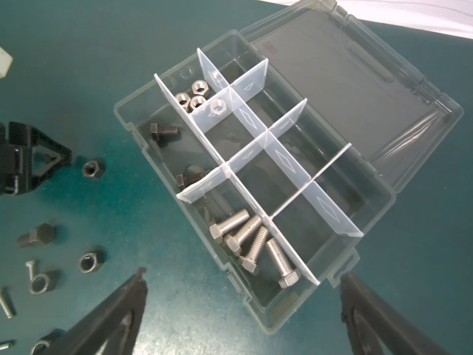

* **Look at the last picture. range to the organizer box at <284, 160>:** 24.7 cm
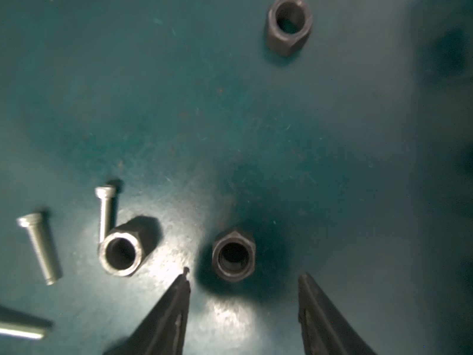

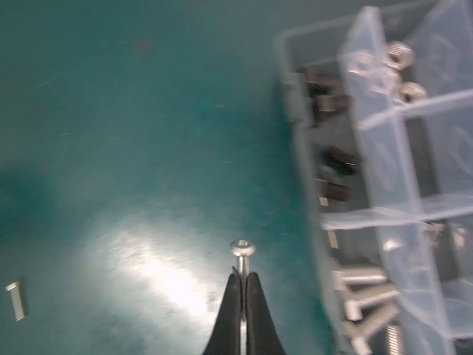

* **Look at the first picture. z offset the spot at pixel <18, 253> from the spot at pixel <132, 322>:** 16.9 cm
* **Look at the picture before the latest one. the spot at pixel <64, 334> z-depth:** 11.2 cm
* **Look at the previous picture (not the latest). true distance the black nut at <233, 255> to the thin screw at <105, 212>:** 7.1 cm
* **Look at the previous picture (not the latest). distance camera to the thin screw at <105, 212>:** 10.6 cm
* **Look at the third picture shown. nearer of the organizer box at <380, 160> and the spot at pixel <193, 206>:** the organizer box at <380, 160>
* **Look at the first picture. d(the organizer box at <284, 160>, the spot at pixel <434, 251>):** 22.5 cm
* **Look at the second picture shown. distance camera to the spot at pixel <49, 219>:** 11.0 cm
